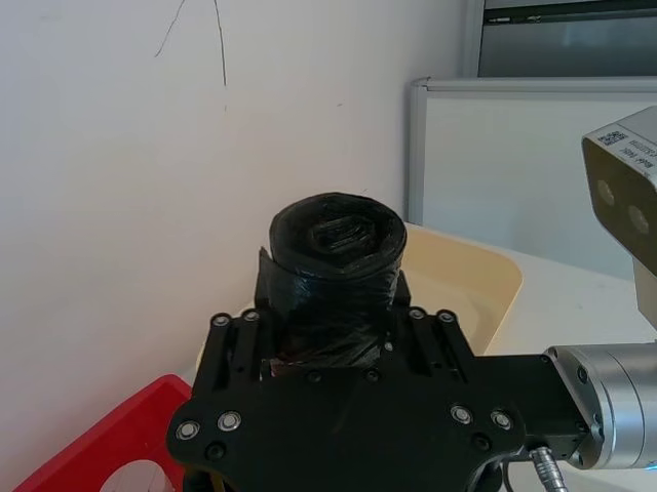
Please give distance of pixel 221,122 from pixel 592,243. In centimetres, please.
65.6
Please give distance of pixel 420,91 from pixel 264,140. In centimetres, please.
37.5
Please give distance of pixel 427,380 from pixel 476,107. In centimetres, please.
69.1
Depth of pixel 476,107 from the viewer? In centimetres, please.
70.1
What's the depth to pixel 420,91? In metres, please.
0.731
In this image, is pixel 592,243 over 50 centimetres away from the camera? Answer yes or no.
yes
